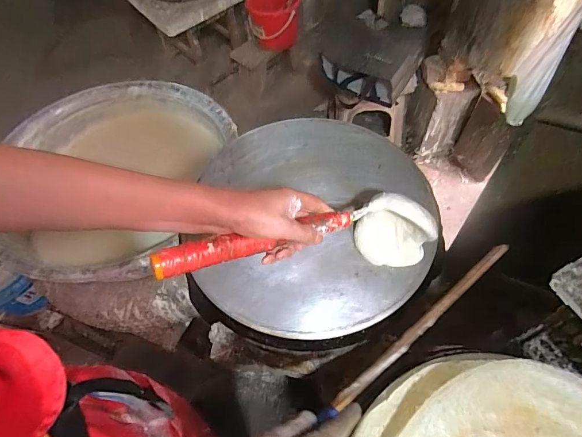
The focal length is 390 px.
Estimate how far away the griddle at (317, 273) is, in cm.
61.6
